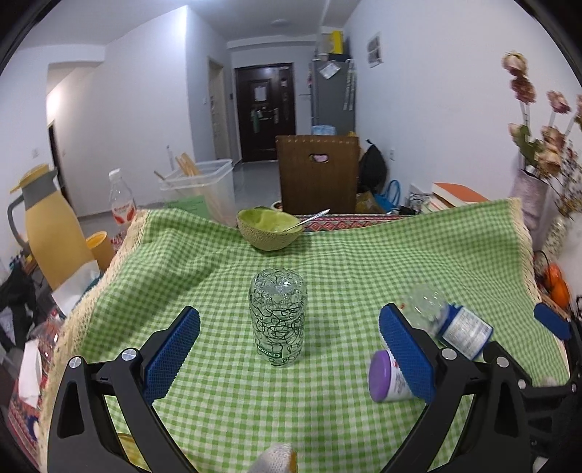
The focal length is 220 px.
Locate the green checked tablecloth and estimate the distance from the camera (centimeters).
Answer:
[346, 262], 42.6 centimeters

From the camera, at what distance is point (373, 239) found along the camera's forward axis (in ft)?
1.600

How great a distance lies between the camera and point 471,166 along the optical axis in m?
0.730

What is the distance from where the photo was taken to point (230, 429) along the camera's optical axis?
0.181 metres

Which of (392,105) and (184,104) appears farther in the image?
(184,104)

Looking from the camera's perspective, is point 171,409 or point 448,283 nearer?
point 171,409

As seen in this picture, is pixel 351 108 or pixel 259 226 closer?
pixel 259 226

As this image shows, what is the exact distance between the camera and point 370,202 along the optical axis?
4.611 feet

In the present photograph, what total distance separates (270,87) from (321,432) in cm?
484.7

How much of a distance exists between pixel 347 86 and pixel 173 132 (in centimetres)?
219.8

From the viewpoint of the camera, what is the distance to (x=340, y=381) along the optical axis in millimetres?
232

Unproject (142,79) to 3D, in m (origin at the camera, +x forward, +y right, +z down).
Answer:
(1.668, -1.725, -1.950)

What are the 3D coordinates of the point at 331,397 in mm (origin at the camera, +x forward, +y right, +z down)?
(215, 51, 180)

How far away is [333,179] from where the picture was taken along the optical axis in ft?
3.315

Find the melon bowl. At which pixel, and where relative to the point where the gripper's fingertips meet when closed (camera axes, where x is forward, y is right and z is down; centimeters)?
(270, 233), offset (28.8, -3.4, -5.5)

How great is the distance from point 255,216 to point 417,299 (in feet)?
1.278

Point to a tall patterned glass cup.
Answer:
(278, 317)

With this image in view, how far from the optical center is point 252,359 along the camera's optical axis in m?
0.266

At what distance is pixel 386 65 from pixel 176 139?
91.41 inches

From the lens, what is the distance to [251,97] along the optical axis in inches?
148.83
